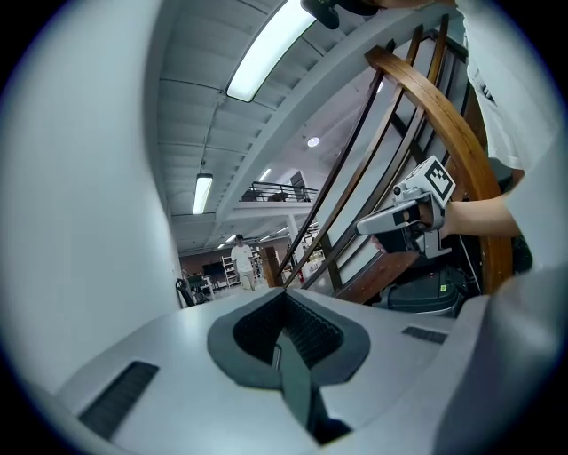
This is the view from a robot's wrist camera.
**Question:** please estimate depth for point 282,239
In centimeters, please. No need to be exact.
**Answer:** 590

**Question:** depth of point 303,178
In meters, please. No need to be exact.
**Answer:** 5.82

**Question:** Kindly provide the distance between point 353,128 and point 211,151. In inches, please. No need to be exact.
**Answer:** 64

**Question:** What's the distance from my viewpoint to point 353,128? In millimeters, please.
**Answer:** 779

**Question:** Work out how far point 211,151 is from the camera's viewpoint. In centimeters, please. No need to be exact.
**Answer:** 149

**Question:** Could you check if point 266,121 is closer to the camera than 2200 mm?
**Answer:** yes

